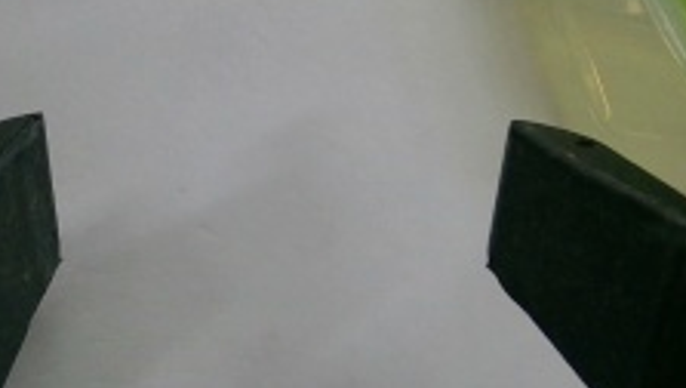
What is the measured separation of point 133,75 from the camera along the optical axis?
13.6 cm

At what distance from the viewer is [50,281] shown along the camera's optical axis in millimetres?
105

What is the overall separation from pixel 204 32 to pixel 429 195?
65 mm

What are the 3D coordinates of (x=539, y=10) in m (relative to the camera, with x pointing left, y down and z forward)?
(-0.060, -0.058, 0.221)

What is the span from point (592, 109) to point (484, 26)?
40 mm

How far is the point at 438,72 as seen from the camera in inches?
7.27

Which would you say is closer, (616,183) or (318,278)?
(616,183)

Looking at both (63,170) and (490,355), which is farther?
(490,355)

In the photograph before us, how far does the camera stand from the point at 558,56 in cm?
21.4

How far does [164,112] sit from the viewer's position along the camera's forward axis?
136 millimetres

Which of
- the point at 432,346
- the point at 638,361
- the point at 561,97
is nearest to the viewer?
the point at 638,361

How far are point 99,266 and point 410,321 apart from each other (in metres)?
0.065

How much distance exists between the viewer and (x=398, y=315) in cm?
14.2

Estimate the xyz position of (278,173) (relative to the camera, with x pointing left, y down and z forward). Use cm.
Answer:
(1.4, -0.4, 14.3)

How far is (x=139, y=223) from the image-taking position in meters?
0.121

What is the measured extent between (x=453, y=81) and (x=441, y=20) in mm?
22

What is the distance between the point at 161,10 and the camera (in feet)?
0.484

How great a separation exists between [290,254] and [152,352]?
0.117ft

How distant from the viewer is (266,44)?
159mm

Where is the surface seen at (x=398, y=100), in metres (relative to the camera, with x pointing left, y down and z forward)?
(-0.013, -0.024, 0.172)

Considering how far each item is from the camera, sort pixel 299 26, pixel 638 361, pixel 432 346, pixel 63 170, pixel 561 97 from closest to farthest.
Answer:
pixel 638 361 < pixel 63 170 < pixel 432 346 < pixel 299 26 < pixel 561 97

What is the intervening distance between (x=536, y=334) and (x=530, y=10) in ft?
0.355

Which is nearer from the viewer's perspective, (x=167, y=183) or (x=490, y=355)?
(x=167, y=183)
